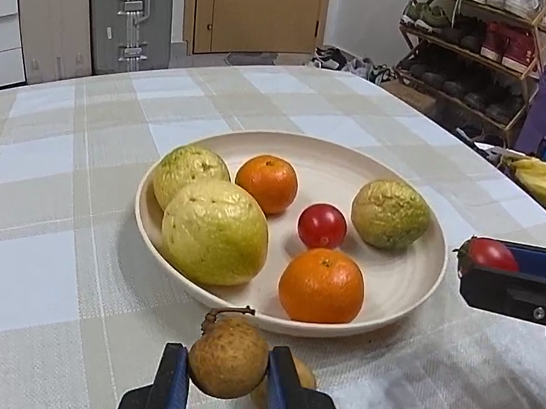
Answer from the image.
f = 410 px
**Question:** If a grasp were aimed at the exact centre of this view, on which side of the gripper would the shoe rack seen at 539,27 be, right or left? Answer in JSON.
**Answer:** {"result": "right"}

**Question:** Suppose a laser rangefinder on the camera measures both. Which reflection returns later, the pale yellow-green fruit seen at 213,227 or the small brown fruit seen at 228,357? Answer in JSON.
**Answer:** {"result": "the pale yellow-green fruit"}

